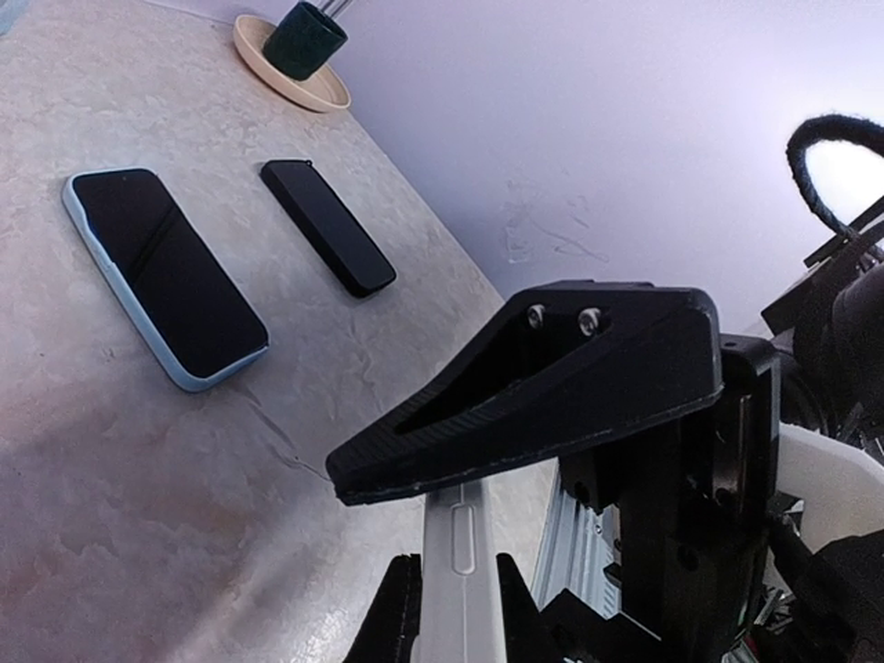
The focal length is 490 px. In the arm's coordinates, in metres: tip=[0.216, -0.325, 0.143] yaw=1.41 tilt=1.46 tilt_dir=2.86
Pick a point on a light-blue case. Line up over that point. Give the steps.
Light-blue case: at (183, 379)
Spot straight below the gripper: (449, 573)
Offset right in the picture ≈ -0.057 m
Offset up in the picture ≈ 0.117 m
Picture right, in the arm's axes = (cos(yaw), sin(yaw)) = (cos(1.41), sin(1.41)) = (0.160, 0.987)
Picture up, in the arm's axes = (-sin(yaw), cos(yaw)) = (-0.987, 0.160)
Move = offset right × picture right + offset up × picture up = -0.057 × (0.160, 0.987) + 0.117 × (-0.987, 0.160) = (-0.125, -0.038) m
Target = tip + move = (0.216, -0.325) + (-0.125, -0.038) = (0.091, -0.363) m
Length of the move = √((-0.125)² + (-0.038)²) = 0.131 m
Lined up to begin with (within 0.02 m)? 0.131 ≥ 0.02, so no
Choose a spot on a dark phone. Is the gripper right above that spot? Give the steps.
Dark phone: at (341, 242)
Spot straight below the gripper: (449, 573)
Offset right in the picture ≈ -0.005 m
Offset up in the picture ≈ 0.332 m
Picture right, in the arm's axes = (cos(yaw), sin(yaw)) = (cos(1.41), sin(1.41)) = (0.160, 0.987)
Picture up, in the arm's axes = (-sin(yaw), cos(yaw)) = (-0.987, 0.160)
Move = offset right × picture right + offset up × picture up = -0.005 × (0.160, 0.987) + 0.332 × (-0.987, 0.160) = (-0.328, 0.048) m
Target = tip + move = (0.216, -0.325) + (-0.328, 0.048) = (-0.112, -0.277) m
Length of the move = √((-0.328)² + 0.048²) = 0.331 m
Lined up (within 0.02 m)? 0.331 ≥ 0.02, so no
